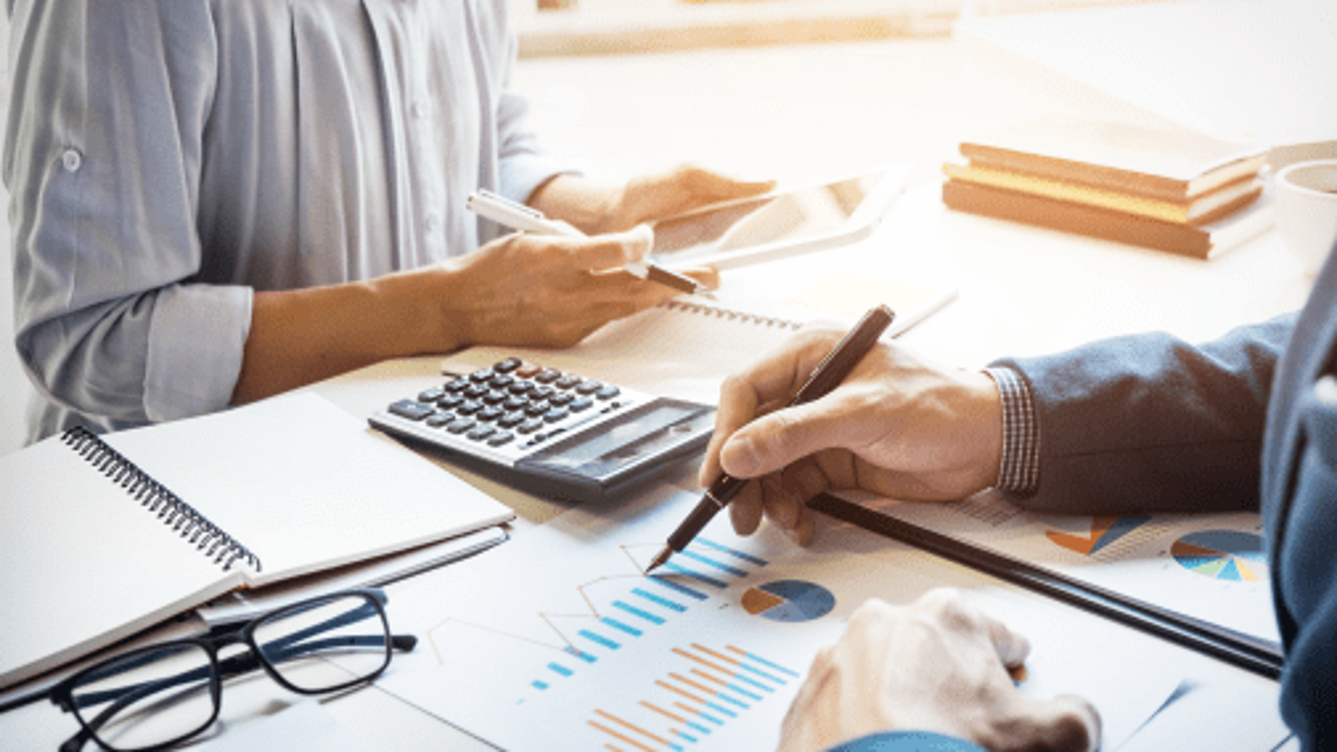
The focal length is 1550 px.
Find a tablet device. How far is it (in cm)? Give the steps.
Pixel: (779, 221)
Edges: (652, 252), (901, 191)
Apparent size = sqrt((901 - 652)**2 + (252 - 191)**2) = 256 px
Physical size ~ 14.8 cm
Depth = focal length * physical size / apparent size = 1550 * 14.8 / 256 = 89.6 cm
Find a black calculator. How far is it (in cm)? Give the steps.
Pixel: (552, 430)
Edges: (377, 411), (705, 443)
Apparent size = sqrt((705 - 377)**2 + (443 - 411)**2) = 330 px
Physical size ~ 15.2 cm
Depth = focal length * physical size / apparent size = 1550 * 15.2 / 330 = 71.4 cm
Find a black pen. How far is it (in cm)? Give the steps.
Pixel: (803, 395)
Edges: (647, 573), (888, 308)
Apparent size = sqrt((888 - 647)**2 + (573 - 308)**2) = 358 px
Physical size ~ 15.8 cm
Depth = focal length * physical size / apparent size = 1550 * 15.8 / 358 = 68.4 cm
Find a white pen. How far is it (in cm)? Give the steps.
Pixel: (562, 229)
Edges: (469, 197), (697, 289)
Apparent size = sqrt((697 - 469)**2 + (289 - 197)**2) = 246 px
Physical size ~ 14.4 cm
Depth = focal length * physical size / apparent size = 1550 * 14.4 / 246 = 90.7 cm
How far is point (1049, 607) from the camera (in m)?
0.613
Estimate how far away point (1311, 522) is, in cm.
49.6
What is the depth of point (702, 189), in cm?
97.7
